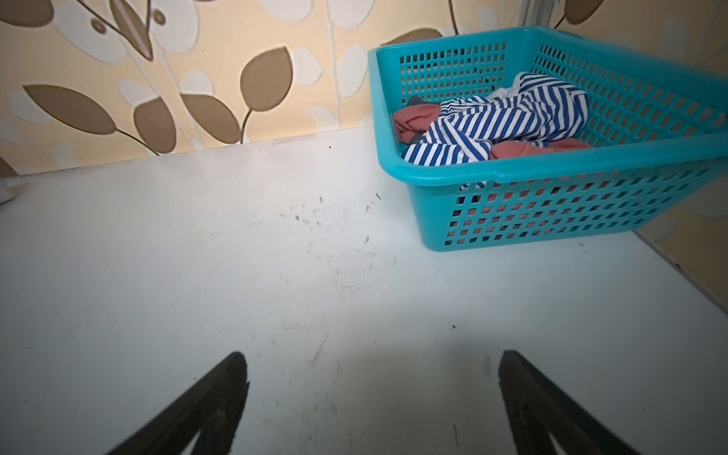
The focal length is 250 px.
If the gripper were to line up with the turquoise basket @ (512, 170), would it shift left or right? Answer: right
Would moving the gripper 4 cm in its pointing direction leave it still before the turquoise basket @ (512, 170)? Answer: yes
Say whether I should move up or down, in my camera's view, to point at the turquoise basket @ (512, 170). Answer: up
